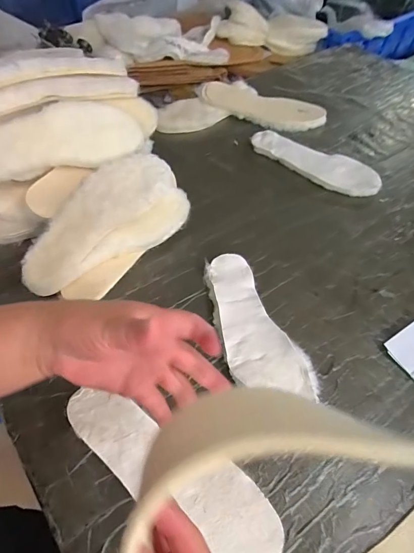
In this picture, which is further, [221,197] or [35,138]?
[221,197]

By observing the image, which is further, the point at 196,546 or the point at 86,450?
the point at 86,450

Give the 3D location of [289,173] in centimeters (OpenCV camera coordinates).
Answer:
(16.9, -21.0, 72.2)

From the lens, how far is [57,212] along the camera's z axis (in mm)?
533

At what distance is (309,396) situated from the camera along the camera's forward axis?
17.57 inches

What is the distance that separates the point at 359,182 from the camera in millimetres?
678

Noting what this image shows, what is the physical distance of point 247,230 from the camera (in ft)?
2.07

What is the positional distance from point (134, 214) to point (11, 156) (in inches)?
7.80

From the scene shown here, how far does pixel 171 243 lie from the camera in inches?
23.73

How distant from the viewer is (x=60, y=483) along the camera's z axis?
390mm

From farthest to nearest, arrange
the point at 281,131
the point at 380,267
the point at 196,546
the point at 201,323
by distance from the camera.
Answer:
the point at 281,131
the point at 380,267
the point at 201,323
the point at 196,546

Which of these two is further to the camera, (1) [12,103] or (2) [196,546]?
(1) [12,103]

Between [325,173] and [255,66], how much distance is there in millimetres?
461

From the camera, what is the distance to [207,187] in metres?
0.69

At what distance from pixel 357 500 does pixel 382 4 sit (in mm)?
1562

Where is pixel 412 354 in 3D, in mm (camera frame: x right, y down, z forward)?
(282, 107, 486)

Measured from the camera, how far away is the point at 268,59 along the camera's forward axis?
3.303 feet

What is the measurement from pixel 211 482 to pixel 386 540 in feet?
0.62

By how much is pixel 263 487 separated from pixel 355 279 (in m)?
0.34

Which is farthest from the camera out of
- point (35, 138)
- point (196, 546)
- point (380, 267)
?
point (380, 267)

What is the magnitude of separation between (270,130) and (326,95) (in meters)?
0.26

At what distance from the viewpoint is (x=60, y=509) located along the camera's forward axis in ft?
1.24

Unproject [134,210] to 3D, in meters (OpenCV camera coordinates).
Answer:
(-0.112, -0.101, 0.540)
